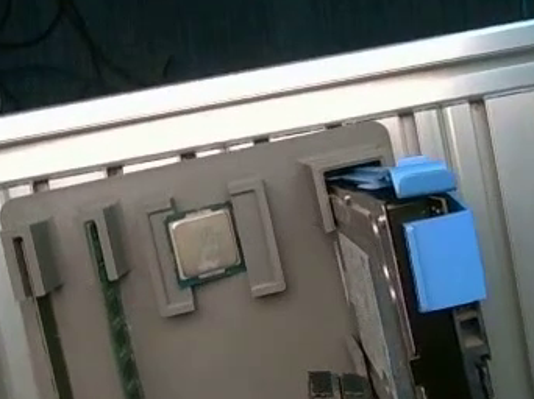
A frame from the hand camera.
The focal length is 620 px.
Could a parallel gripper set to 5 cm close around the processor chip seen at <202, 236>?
yep

